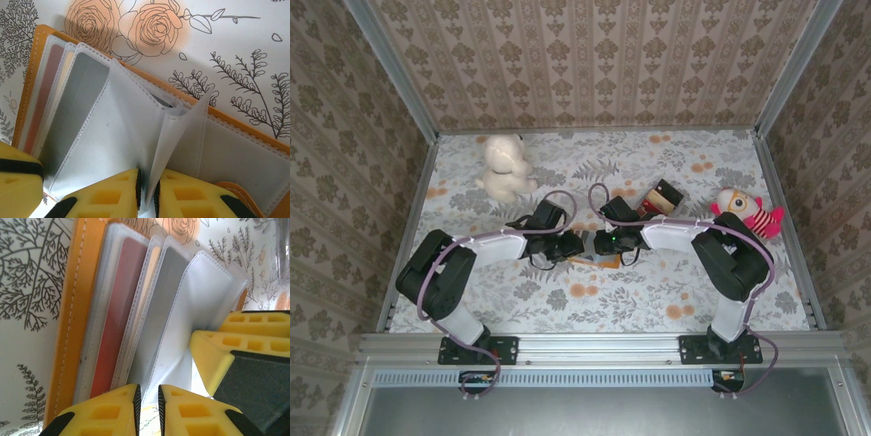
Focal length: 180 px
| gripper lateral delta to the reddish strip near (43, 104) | 2.5 inches to the left |
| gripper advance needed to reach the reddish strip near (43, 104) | 1.1 inches |
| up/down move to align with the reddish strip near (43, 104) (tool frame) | 1.1 inches up |
